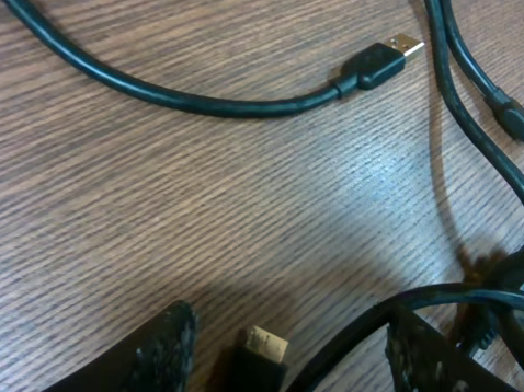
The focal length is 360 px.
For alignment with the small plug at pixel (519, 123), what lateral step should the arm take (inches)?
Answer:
4.0 inches right
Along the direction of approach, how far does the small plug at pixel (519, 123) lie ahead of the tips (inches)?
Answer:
Approximately 3.4 inches
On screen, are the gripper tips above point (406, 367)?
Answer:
Yes
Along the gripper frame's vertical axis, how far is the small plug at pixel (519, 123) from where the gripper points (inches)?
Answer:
1.2 inches up
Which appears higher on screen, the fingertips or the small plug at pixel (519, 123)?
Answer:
The small plug at pixel (519, 123)
